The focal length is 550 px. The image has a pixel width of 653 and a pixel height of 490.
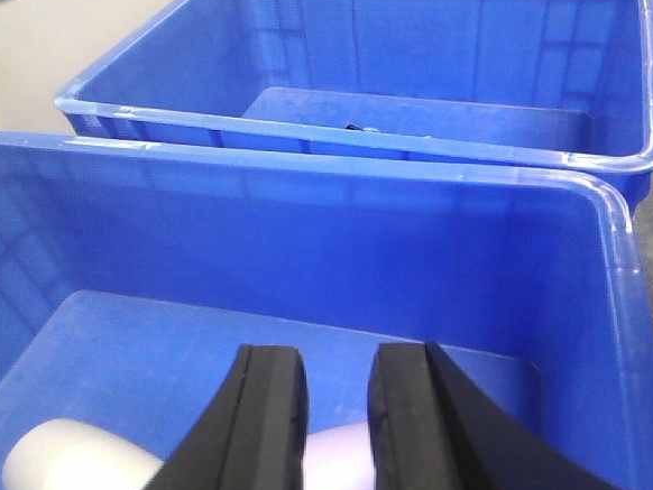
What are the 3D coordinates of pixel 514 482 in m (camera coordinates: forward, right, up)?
(0.067, 0.022, -0.028)

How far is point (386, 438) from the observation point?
0.286 ft

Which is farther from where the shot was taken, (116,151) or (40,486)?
(116,151)

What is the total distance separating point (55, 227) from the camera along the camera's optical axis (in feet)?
1.417

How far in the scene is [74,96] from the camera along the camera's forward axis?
1.400ft

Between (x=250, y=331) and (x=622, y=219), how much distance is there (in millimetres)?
276

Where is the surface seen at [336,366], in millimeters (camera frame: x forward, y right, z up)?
(405, 7, -88)

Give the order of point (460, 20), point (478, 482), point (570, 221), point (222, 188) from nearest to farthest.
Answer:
point (478, 482)
point (570, 221)
point (222, 188)
point (460, 20)

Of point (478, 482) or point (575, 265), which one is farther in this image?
point (575, 265)

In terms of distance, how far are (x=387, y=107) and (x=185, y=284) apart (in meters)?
0.334

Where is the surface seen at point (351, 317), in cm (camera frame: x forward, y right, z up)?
(41.3, 1.9, -5.4)

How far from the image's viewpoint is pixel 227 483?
74mm

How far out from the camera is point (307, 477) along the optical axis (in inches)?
11.11

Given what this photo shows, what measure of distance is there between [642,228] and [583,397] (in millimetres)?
229

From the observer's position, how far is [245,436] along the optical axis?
85 mm

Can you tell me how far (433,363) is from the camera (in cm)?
10.1

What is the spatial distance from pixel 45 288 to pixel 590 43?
1.788ft

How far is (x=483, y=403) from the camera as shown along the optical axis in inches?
3.48

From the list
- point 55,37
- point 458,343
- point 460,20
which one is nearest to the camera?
point 458,343

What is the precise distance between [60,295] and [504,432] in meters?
0.468

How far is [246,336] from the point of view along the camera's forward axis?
43.3 cm

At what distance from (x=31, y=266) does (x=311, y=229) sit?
0.788ft

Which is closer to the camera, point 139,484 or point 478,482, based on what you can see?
point 478,482
